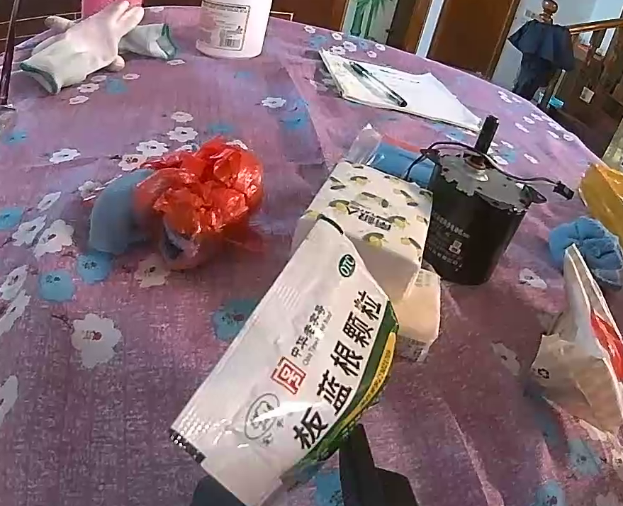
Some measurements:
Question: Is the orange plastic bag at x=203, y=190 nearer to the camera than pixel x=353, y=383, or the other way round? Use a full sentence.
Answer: Looking at pixel x=353, y=383 and the orange plastic bag at x=203, y=190, the camera sits closer to pixel x=353, y=383.

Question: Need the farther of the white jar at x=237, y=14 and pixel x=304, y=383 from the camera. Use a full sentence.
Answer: As for the white jar at x=237, y=14 and pixel x=304, y=383, the farther away is the white jar at x=237, y=14.

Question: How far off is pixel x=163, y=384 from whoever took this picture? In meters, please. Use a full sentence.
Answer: Pixel x=163, y=384 appears at a camera distance of 0.151 m.

